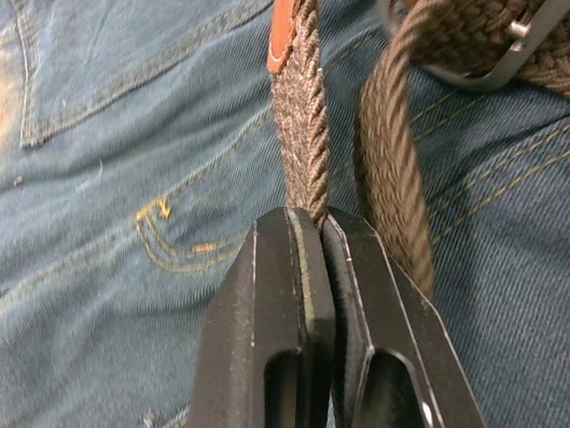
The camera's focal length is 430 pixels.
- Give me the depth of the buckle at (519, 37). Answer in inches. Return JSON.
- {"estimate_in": 3.8}
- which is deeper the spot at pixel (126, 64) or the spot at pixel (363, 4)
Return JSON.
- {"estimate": "spot at pixel (126, 64)"}
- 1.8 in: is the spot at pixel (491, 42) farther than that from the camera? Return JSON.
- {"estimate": true}
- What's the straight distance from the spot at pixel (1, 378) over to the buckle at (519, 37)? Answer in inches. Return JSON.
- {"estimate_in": 8.0}
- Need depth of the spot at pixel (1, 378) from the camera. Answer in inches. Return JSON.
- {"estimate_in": 6.2}
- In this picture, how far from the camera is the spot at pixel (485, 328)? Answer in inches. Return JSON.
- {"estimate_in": 4.1}
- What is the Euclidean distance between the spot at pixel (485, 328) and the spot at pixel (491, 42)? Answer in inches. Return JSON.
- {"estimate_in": 2.7}
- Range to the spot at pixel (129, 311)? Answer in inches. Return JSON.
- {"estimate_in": 6.0}
